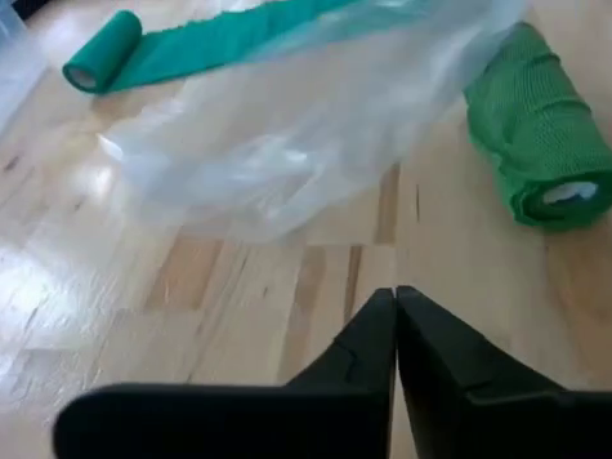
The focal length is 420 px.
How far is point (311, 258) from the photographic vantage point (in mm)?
194

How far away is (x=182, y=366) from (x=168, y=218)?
9.3 cm

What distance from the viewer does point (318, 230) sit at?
0.670 ft

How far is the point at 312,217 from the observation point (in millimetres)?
210

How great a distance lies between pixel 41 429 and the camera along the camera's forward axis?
178 mm

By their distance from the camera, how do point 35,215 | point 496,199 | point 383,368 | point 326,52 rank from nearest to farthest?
point 383,368, point 496,199, point 35,215, point 326,52

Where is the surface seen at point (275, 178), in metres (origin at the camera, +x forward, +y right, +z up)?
(0.238, -0.017, 0.028)

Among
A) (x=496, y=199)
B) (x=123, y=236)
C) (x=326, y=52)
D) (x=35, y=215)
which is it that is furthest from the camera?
(x=326, y=52)

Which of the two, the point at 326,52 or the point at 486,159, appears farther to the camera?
the point at 326,52

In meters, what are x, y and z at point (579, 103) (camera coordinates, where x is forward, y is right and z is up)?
(0.161, 0.113, 0.052)

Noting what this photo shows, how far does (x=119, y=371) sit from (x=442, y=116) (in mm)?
206

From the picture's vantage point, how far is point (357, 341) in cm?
7.2

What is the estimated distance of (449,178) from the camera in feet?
0.660

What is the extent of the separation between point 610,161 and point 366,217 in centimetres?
10.3

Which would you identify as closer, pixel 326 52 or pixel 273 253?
pixel 273 253

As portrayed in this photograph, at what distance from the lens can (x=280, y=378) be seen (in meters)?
0.162

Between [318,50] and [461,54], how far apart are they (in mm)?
109

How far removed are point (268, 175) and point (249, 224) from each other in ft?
0.118

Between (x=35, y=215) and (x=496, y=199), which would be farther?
(x=35, y=215)

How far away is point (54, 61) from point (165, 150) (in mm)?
258

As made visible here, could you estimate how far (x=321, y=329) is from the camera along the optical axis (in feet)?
0.557

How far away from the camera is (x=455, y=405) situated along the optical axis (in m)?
0.058

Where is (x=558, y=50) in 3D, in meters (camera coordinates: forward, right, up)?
(0.242, 0.156, 0.111)
